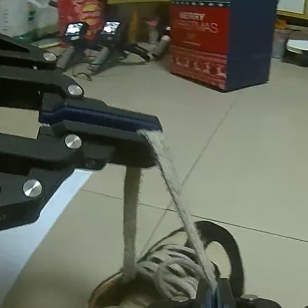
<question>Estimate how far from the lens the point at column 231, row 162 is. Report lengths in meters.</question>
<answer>About 0.477 meters.</answer>
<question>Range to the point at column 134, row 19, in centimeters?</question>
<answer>I'd say 122.3 centimeters.</answer>
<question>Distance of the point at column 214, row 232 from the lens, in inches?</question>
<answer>Somewhere near 11.6 inches.</answer>
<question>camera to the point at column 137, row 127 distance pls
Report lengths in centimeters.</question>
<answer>Depth: 14.9 centimeters.</answer>
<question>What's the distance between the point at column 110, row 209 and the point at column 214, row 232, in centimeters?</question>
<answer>They're about 15.8 centimeters apart.</answer>
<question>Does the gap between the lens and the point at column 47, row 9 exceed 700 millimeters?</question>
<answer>yes</answer>
